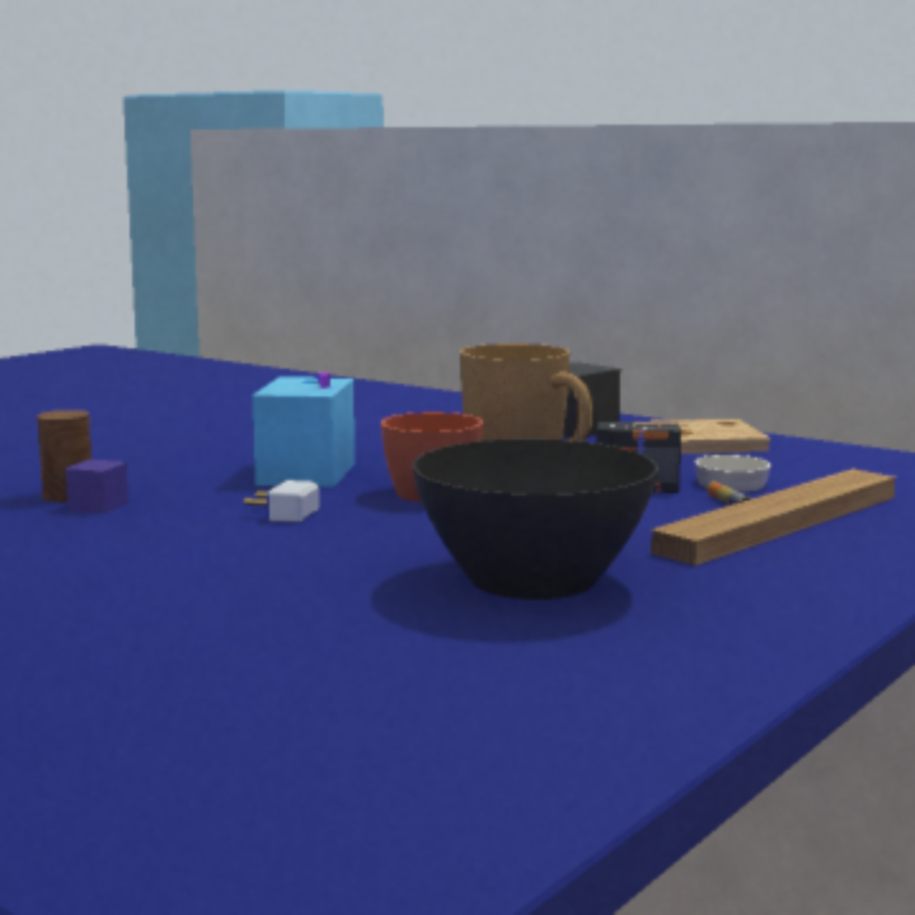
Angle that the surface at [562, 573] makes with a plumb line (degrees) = 33
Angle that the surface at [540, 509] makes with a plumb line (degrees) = 12
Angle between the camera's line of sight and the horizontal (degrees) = 13
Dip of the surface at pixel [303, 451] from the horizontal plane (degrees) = 90
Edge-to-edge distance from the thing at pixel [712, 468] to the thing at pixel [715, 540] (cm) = 4.3
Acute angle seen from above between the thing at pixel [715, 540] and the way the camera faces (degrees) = 46
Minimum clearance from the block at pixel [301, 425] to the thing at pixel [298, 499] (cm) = 6.2
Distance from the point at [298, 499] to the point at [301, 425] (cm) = 10.3
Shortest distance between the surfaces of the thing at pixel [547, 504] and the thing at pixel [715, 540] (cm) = 3.8
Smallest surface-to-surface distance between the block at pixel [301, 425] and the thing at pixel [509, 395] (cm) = 8.2
